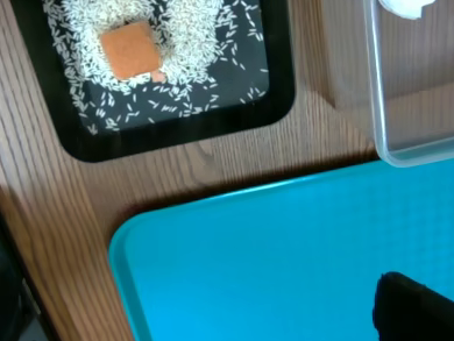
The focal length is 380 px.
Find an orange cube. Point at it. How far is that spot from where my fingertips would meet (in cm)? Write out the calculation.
Where the fingertips would meet: pixel (193, 286), depth ≈ 9.5 cm
Orange cube: pixel (129, 47), depth ≈ 28.0 cm
Forward = object depth - fingertip depth = 28.0 - 9.5 = 18.5 cm
Right of the fingertips ≈ -4.9 cm
Down from the fingertips ≈ -11.2 cm
Straight-line distance = sqrt(forward^2 + right^2 + down^2) = sqrt(18.5^2 + (-4.9)^2 + (-11.2)^2) = 22.2 cm
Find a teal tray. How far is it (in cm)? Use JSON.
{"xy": [248, 267], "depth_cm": 39.5}
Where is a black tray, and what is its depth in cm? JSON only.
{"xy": [222, 121], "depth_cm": 32.7}
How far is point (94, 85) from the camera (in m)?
0.312
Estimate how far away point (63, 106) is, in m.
0.310
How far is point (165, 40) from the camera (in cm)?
30.3
